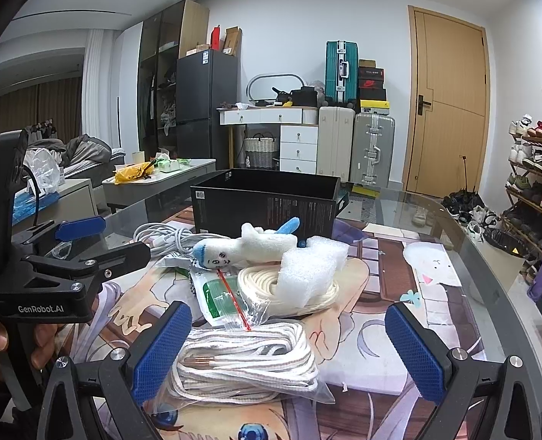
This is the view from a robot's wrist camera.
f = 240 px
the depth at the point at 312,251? 18.5 centimeters
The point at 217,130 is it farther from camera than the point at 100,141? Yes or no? yes
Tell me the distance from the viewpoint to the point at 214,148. 233.2 centimeters
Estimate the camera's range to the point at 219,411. 10.6 centimeters
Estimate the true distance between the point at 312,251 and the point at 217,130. 239.7 centimeters
